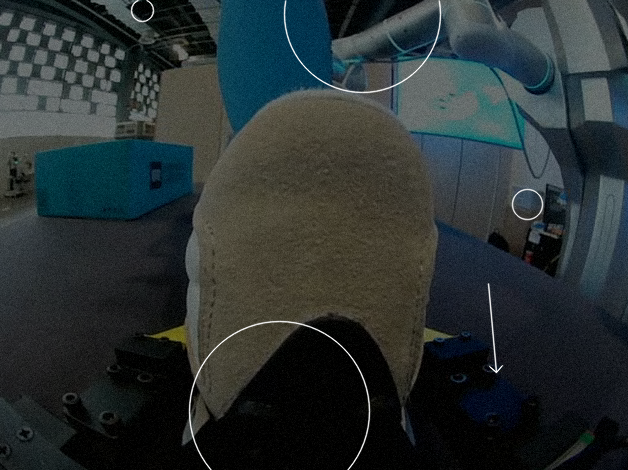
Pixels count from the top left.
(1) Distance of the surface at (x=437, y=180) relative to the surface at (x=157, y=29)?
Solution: 5.89 m
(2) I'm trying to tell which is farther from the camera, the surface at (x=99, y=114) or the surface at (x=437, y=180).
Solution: the surface at (x=99, y=114)
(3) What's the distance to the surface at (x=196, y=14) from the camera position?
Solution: 3.36 m
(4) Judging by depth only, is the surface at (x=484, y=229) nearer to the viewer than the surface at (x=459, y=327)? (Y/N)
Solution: N
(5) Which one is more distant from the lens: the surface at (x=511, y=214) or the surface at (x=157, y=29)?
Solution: the surface at (x=157, y=29)
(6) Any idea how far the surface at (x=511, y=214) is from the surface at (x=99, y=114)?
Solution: 7.40 m
